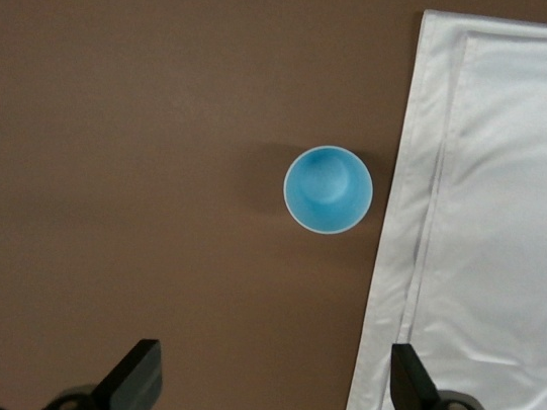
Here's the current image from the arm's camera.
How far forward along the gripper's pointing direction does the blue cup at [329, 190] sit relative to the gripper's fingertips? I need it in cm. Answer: The blue cup at [329, 190] is 26.3 cm ahead.
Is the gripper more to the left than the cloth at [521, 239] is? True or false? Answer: True.
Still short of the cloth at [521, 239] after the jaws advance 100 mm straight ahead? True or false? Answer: True.
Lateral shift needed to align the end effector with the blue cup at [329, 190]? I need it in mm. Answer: Just about 39 mm right.
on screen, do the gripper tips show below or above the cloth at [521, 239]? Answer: The gripper tips appear below the cloth at [521, 239] in the image.
